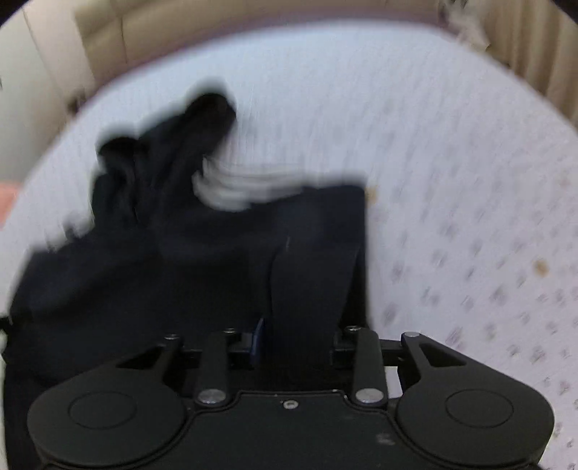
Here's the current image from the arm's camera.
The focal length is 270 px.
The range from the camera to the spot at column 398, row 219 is 256 mm.
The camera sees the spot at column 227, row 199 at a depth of 297 mm.
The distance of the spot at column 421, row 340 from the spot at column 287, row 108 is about 434 mm.
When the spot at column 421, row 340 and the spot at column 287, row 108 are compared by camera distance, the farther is the spot at column 287, row 108.
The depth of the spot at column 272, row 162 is 330 mm.
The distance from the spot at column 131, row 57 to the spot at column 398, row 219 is 1463 mm.
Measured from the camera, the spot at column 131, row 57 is 890 mm away.
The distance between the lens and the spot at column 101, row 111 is 674 mm.
